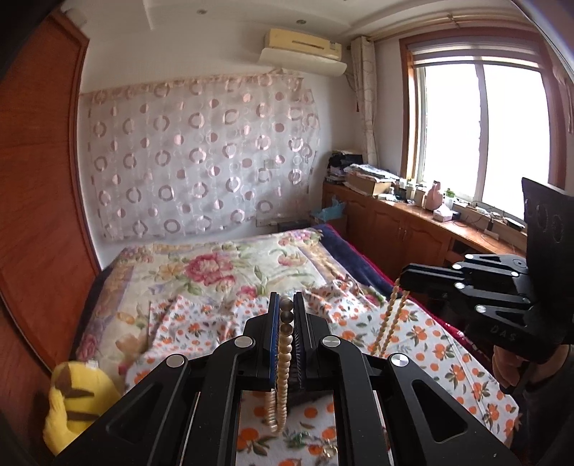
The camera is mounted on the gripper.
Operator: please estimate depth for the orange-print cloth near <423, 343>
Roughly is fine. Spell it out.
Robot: Thirty-eight centimetres
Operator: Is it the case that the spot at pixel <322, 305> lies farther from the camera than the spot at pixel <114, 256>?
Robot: Nope
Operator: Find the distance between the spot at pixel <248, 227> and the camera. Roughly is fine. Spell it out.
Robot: Two hundred twenty-two centimetres
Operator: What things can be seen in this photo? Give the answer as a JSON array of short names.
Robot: ["bed", "floral bedding", "patterned curtain or hanging on the wall", "wall air conditioner", "window", "wooden cabinets", "yellow cushion or bag", "beaded strands", "black gripper parts", "hand", "wooden door or panel"]
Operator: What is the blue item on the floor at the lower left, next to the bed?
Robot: The item at the lower left is yellow, not blue, and it looks like a cushion or bag.
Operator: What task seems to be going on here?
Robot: Someone seems to be using a hand-held gripper to handle strands of beads over a bed, though the exact goal isn't clear.
